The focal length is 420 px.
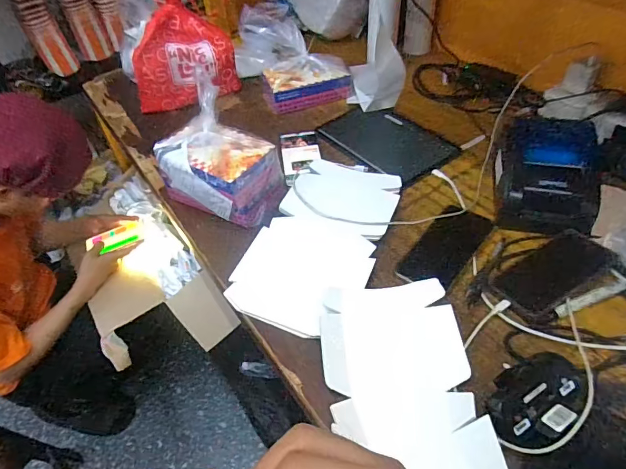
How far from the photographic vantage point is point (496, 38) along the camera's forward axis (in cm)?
100.2

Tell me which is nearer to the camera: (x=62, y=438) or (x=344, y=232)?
(x=344, y=232)

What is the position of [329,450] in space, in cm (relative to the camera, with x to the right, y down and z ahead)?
(0.8, 11.9, 23.4)

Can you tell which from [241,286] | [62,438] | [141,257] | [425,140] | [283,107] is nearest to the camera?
[241,286]

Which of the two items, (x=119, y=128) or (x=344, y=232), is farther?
(x=119, y=128)

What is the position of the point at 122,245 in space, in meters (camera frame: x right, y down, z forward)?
(-0.484, 0.029, 1.048)

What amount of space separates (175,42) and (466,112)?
0.626 meters

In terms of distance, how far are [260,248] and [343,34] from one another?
0.732m

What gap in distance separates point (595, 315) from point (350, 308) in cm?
30.5

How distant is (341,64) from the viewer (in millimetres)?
944

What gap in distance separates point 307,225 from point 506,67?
26.77 inches

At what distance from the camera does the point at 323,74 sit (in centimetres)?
92.0

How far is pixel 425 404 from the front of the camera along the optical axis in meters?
0.501

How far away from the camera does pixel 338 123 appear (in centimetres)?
88.7

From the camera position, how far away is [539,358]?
0.502m

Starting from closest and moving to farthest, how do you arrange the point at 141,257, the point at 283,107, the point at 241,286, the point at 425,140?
1. the point at 241,286
2. the point at 425,140
3. the point at 283,107
4. the point at 141,257

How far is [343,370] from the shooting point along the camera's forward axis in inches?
20.45

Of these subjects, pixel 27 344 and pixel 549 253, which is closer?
pixel 549 253

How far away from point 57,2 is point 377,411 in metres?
1.734

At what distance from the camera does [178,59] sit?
87.9 centimetres

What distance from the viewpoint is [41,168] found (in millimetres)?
751

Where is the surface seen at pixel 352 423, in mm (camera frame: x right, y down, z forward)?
(44, 214, 484)

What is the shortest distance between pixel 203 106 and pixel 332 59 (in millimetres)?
405
